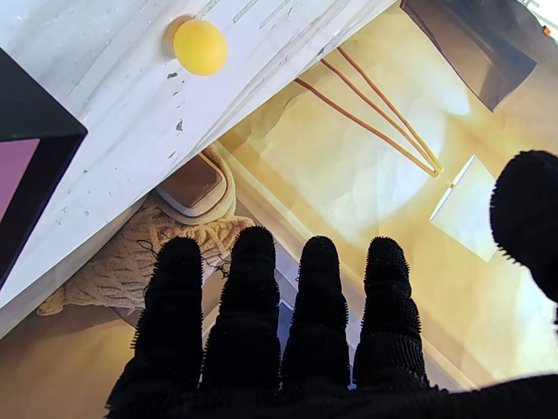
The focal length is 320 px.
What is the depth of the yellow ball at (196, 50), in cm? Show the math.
Physical span ≈ 3.9 cm
Edges: (182, 65), (217, 29)
Span in the image = sqrt((217 - 182)^2 + (65 - 29)^2) = 50 px
Distance from the camera = focal length * physical span / span in the image = 320 * 3.9 / 50 = 25.0 cm
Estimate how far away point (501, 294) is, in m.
0.676
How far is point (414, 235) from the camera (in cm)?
65.3
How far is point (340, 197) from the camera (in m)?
0.627
